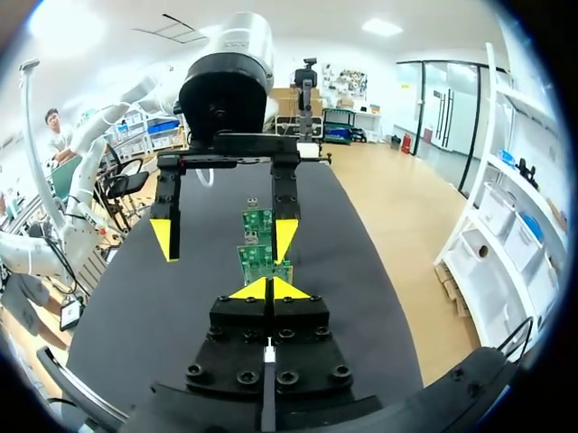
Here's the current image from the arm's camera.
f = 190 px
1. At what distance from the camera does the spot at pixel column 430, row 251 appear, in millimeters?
Roughly 1254 mm.
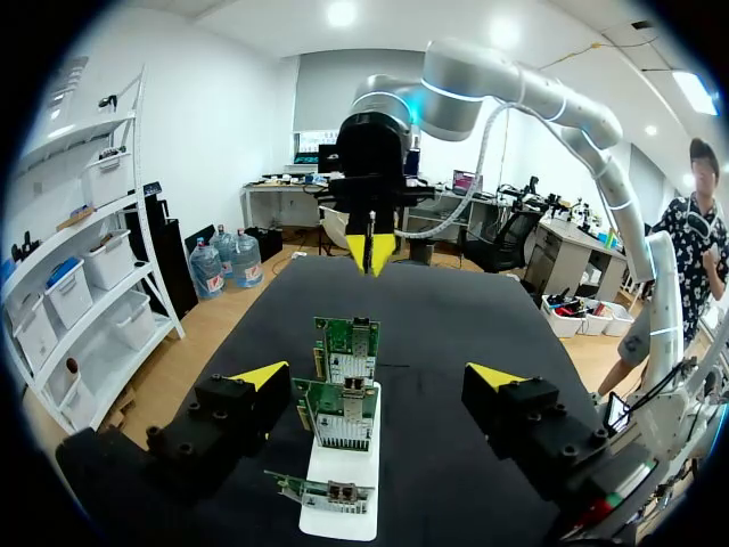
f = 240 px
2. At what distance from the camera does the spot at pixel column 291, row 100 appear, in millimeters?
Roughly 2483 mm.
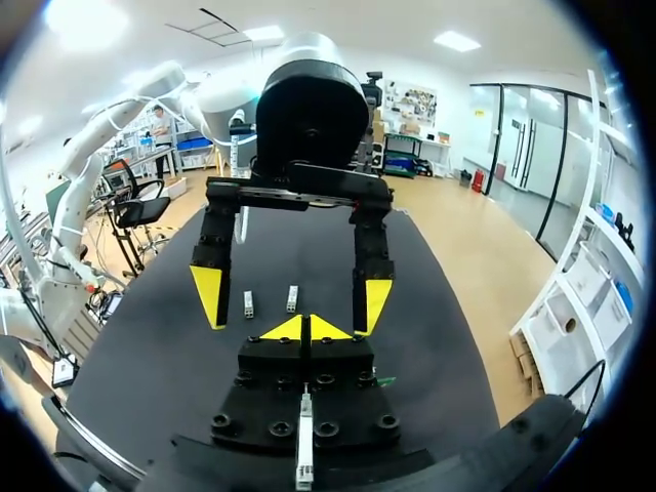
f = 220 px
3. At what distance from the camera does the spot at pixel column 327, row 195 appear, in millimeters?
Roughly 151 mm.
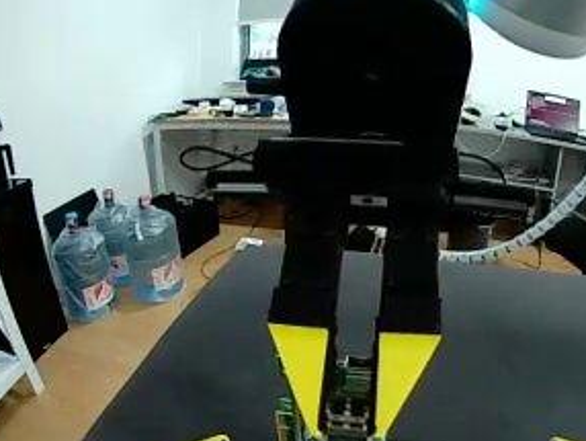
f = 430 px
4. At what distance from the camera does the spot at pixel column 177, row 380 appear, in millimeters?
Roughly 423 mm.
